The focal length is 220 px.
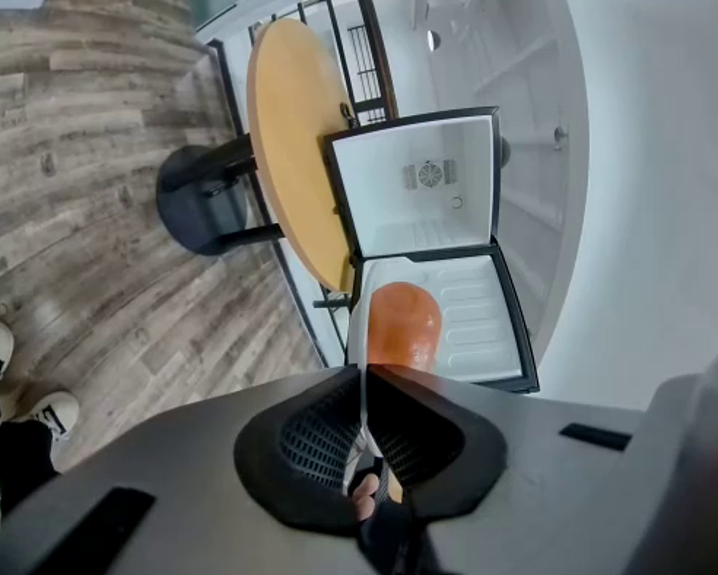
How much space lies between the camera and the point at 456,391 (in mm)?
82

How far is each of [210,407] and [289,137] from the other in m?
0.471

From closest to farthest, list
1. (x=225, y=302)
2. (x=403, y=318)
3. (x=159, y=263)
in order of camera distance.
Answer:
(x=403, y=318), (x=159, y=263), (x=225, y=302)

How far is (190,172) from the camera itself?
652 millimetres

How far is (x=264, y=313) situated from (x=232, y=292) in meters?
0.309

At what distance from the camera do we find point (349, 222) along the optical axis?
0.666 meters

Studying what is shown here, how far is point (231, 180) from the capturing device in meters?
1.061

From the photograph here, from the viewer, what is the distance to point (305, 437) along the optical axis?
0.075 metres

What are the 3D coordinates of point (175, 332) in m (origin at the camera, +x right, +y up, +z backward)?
(-0.771, -0.211, -0.785)

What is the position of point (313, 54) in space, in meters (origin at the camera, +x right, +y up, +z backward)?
(-0.131, 0.631, -0.400)

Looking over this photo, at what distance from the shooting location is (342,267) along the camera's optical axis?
0.665 metres

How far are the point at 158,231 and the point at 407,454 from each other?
3.525ft

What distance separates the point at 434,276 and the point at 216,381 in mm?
1117

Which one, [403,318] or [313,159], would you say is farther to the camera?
[313,159]

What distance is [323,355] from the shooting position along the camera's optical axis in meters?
2.128

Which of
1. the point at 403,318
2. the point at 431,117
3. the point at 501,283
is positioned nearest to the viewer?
the point at 403,318

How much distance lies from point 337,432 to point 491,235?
0.689m

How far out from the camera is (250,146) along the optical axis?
0.564 meters

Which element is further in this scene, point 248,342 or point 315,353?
point 315,353

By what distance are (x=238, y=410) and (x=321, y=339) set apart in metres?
2.080

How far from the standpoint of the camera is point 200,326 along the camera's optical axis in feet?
2.992

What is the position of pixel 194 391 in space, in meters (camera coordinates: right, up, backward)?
(-0.738, -0.496, -0.843)

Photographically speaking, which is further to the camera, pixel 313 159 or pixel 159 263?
pixel 159 263
